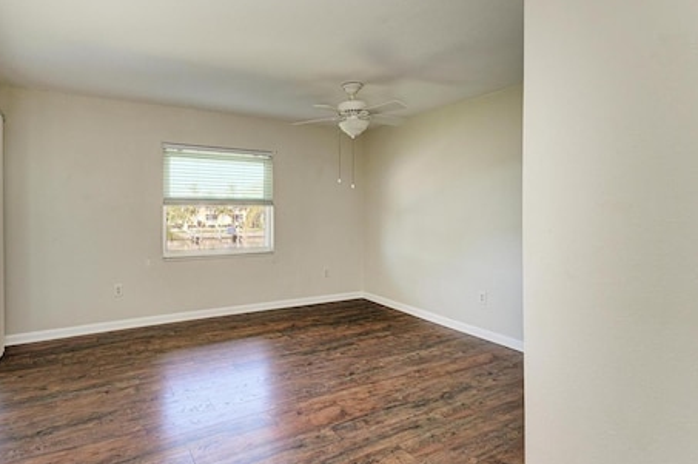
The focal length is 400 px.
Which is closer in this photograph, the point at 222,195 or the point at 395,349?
the point at 395,349

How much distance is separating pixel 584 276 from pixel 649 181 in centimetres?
41

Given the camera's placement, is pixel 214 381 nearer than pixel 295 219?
Yes

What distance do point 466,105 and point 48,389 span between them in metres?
4.63

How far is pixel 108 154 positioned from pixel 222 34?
7.55ft

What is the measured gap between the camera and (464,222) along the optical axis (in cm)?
461

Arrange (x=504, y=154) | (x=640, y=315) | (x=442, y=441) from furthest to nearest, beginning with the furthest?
1. (x=504, y=154)
2. (x=442, y=441)
3. (x=640, y=315)

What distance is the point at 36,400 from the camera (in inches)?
101

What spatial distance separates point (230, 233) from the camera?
193 inches

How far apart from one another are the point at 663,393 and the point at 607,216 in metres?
0.62

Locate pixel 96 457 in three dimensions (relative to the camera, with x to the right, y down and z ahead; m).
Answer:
(-1.37, 1.21, 2.04)

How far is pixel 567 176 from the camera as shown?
174cm

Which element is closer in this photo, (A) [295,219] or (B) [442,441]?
(B) [442,441]

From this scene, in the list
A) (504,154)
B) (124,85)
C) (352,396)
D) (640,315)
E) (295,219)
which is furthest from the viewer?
(295,219)

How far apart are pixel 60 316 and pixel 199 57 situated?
300 cm

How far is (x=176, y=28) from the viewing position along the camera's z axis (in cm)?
237

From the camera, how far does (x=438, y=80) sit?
373cm

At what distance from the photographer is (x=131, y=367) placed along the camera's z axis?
3174 millimetres

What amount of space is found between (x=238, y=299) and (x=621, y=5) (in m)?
4.45

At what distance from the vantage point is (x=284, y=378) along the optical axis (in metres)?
3.15

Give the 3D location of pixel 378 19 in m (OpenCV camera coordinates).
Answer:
(0.17, -1.32, 2.44)

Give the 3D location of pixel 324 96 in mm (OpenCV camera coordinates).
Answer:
(-279, -1414, 4053)

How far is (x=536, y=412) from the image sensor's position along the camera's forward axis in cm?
191
